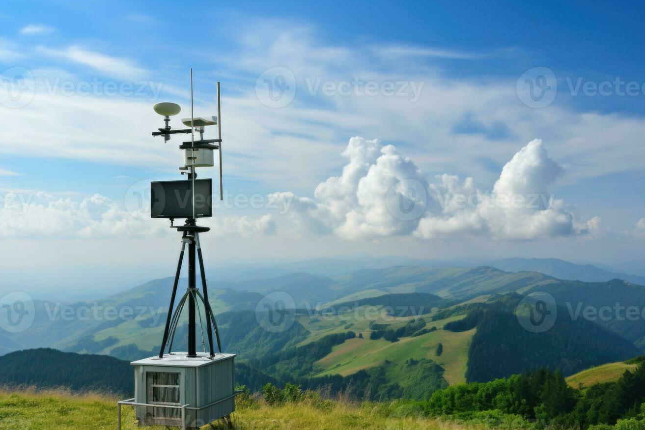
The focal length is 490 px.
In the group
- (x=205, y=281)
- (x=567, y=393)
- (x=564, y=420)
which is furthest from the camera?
(x=567, y=393)

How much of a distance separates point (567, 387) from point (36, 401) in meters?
55.8

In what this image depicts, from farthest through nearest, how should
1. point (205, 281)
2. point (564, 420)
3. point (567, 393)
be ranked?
point (567, 393)
point (564, 420)
point (205, 281)

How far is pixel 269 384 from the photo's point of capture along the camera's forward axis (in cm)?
1697

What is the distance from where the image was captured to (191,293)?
11.1 meters

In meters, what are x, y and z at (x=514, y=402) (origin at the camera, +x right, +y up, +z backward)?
(18.95, -18.55, -49.39)

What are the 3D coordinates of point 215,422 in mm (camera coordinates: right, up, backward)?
(-2576, -4985, -11791)

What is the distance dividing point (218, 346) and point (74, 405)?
7.27m

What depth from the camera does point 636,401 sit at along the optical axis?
46.7 meters

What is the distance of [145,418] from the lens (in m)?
10.3

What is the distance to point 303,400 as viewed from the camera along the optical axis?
1609 cm

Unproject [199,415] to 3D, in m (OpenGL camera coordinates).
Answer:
(-2.51, -4.06, -9.97)

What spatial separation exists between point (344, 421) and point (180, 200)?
24.5ft

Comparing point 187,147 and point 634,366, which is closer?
point 187,147

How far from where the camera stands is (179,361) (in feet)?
33.8

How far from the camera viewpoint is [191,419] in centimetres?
999

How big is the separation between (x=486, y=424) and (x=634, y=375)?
45.4m

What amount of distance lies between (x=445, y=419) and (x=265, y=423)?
8578 millimetres

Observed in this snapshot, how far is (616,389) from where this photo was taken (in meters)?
49.6

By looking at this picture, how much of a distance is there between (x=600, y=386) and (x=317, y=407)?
172 ft

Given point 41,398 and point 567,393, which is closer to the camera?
point 41,398

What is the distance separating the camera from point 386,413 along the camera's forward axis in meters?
15.9
